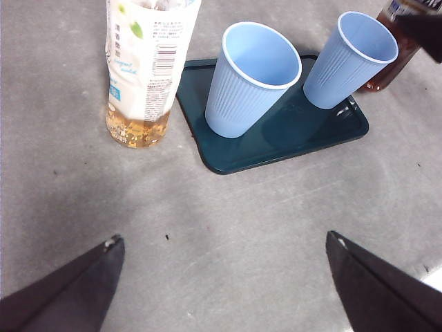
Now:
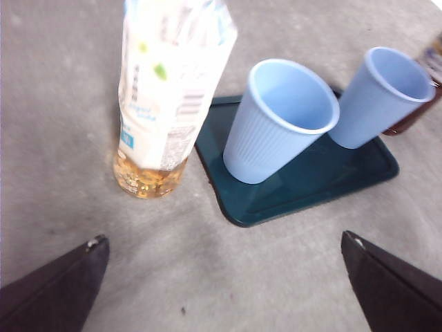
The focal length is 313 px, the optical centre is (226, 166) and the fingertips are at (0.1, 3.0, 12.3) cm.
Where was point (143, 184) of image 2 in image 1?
[132, 135]
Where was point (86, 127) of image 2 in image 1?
[81, 85]
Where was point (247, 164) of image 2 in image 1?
[224, 120]
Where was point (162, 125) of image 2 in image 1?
[142, 78]
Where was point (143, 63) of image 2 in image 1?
[123, 22]
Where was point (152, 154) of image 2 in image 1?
[136, 105]
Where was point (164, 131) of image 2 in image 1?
[144, 83]
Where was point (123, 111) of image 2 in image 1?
[110, 66]
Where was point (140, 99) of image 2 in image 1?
[122, 54]
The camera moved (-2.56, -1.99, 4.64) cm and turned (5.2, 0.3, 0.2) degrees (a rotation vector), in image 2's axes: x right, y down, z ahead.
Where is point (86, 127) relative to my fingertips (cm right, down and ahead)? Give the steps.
Same point in image 1: (81, 85)
Lens distortion: small
Corrected for the turn = (81, 85) rotated by (-5.2, -0.3, -0.2) degrees = (82, 115)
Disparity in y = 115 - 127 = -12 px
Pixels from centre = 115 - 166 = -51 px
Depth = (focal length * move down - pixels from centre * move ahead) / disparity = (313 * (-1.99) - (-51) * 4.64) / (-12) = (-622.87 - (-236.64)) / (-12) = -386.23 / (-12) = 32.2 cm
Right of the camera = (x - centre x) * depth / focal length = (86 - 226) * 32.2 / 313 = -14.4 cm
Down from the camera = (y - centre y) * depth / focal length = (127 - 166) * 32.2 / 313 = -4.0 cm
Offset = (right, down, depth) - fingertips = (-14.4, -4.0, 32.2) - (0.1, 3.0, 12.3) = (-14.5, -7.0, 19.9) cm
Between the fingers? no
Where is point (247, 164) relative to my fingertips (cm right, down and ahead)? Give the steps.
Same point in image 1: (224, 120)
Lens distortion: small
Corrected for the turn = (224, 120) rotated by (-5.2, -0.3, -0.2) degrees = (222, 149)
Disparity in x = 222 - 247 = -25 px
Pixels from centre = 222 - 226 = -4 px
Depth = (focal length * move right - pixels from centre * move ahead) / disparity = (313 * (-2.56) - (-4) * 4.64) / (-25) = (-801.28 - (-18.56)) / (-25) = -782.72 / (-25) = 31.3 cm
Right of the camera = (x - centre x) * depth / focal length = (247 - 226) * 31.3 / 313 = 2.1 cm
Down from the camera = (y - centre y) * depth / focal length = (164 - 166) * 31.3 / 313 = -0.2 cm
Offset = (right, down, depth) - fingertips = (2.1, -0.2, 31.3) - (0.1, 3.0, 12.3) = (2.0, -3.2, 19.0) cm
Between the fingers? no
